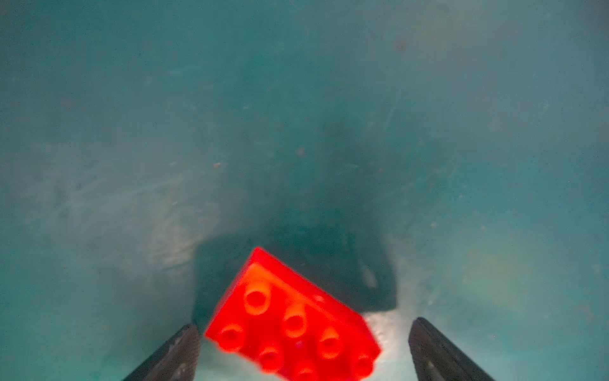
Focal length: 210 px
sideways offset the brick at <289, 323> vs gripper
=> left: 4 millimetres
